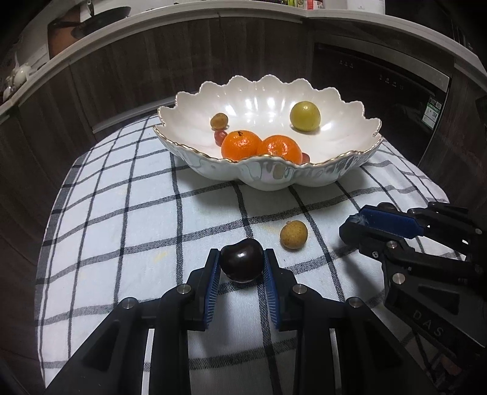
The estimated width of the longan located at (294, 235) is 2 centimeters.
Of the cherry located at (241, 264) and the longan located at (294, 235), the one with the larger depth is the longan.
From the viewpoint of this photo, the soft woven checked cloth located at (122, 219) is 17 centimeters away.
